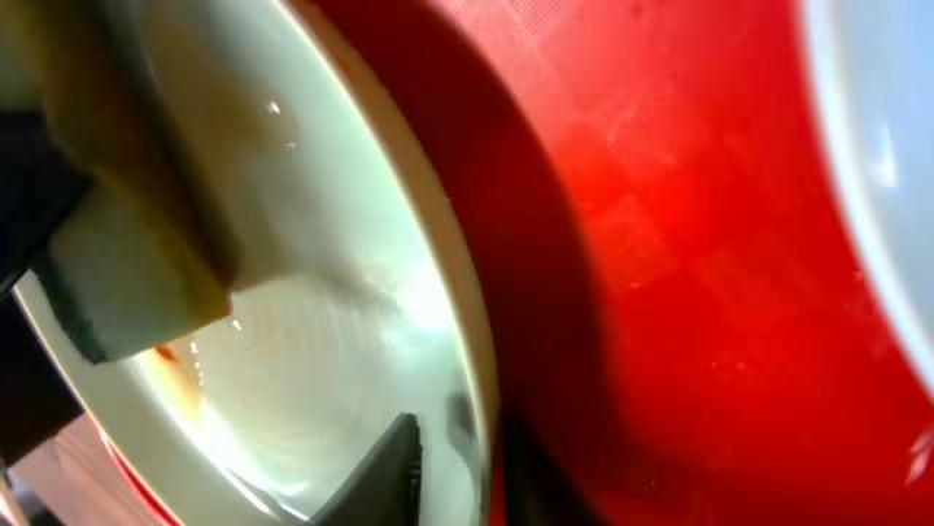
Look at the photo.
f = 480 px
What would it take, sideways and vertically, for the arm to point at the pale plate at (352, 344)?
=> That's 0.9 in to the left and 0.5 in up.
How far away does the pale plate at (352, 344) sit from the point where this was shot?
=> Close to 4.1 in.
